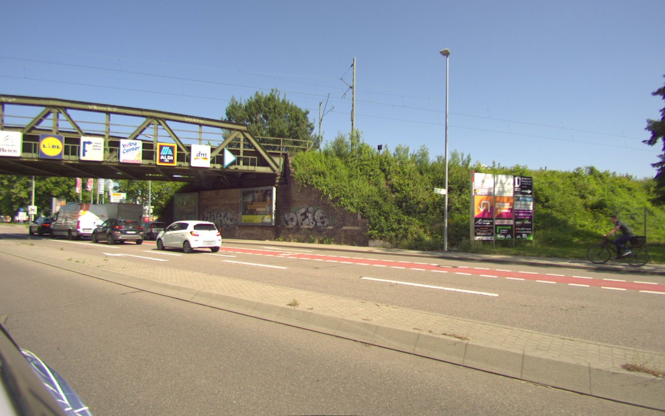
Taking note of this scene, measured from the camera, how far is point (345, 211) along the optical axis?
71.5 feet

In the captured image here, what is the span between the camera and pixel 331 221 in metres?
22.4

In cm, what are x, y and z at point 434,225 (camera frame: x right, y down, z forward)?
(619, 104, 1995)

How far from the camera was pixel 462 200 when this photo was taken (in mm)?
24904

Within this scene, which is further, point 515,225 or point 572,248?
point 515,225

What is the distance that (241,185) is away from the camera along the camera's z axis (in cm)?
3081

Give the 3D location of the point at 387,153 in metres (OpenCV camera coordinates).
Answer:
(4.77, -4.13, 27.35)

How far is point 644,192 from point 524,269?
1265 inches

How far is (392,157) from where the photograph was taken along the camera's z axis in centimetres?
2738

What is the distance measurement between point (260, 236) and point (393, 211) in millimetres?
10587

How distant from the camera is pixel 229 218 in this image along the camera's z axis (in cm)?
2881

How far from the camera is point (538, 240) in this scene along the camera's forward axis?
63.8 feet

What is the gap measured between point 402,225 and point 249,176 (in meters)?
15.0

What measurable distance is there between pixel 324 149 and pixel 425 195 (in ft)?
27.1

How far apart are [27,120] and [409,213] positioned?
2454cm

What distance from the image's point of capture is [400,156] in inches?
1072

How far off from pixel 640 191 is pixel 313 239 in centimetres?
3311

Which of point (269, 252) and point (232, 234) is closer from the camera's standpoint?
point (269, 252)

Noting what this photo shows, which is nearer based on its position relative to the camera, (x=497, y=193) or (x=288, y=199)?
(x=497, y=193)

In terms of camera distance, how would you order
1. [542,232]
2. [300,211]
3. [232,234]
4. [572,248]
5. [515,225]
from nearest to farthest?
1. [572,248]
2. [515,225]
3. [542,232]
4. [300,211]
5. [232,234]

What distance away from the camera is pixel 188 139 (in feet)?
80.3

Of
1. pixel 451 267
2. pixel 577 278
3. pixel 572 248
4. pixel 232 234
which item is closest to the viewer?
pixel 577 278

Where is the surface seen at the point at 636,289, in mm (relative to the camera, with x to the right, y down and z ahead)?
(7059, 1841, 7899)
